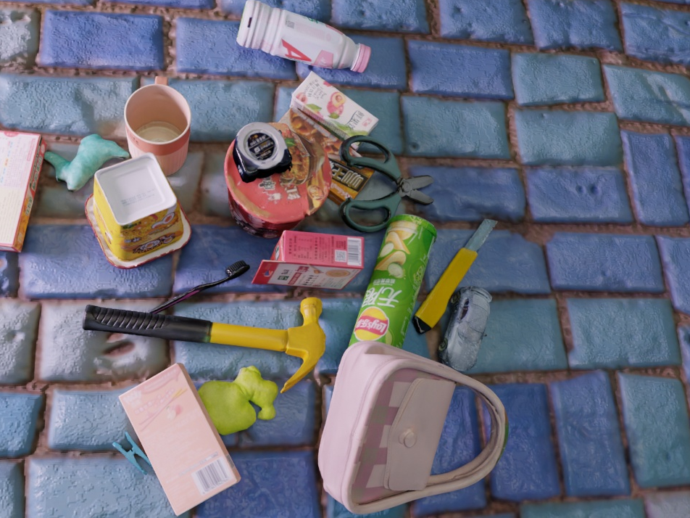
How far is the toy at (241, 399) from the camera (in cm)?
82.6
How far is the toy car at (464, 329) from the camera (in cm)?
91.2
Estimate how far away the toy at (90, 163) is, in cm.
88.1
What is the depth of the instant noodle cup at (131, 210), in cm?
82.8
